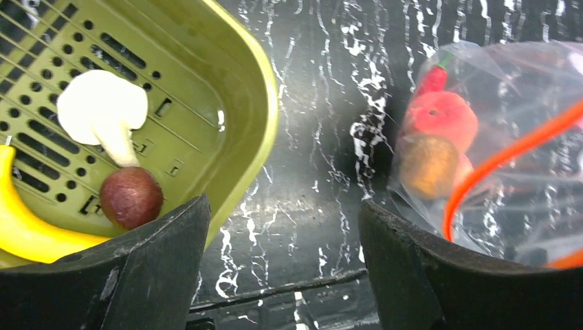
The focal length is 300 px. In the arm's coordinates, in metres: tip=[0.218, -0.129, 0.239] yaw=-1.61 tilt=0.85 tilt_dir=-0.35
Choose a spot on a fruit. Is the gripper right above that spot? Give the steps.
Fruit: at (130, 192)
Going straight down, the gripper lands at: (225, 170)
Offset right in the picture ≈ -0.095 m
Offset up in the picture ≈ -0.012 m
Picture right, in the arm's axes = (cos(yaw), sin(yaw)) = (cos(-1.61), sin(-1.61)) = (-0.039, -0.999)
Picture up, in the arm's axes = (-sin(yaw), cos(yaw)) = (0.999, -0.039)
Move = offset right × picture right + offset up × picture up = -0.095 × (-0.039, -0.999) + (-0.012) × (0.999, -0.039) = (-0.008, 0.095) m
Target = tip + move = (0.218, -0.129) + (-0.008, 0.095) = (0.210, -0.034) m
Distance to move = √((-0.008)² + 0.095²) = 0.095 m
Lined up (within 0.02 m)? 0.095 ≥ 0.02, so no
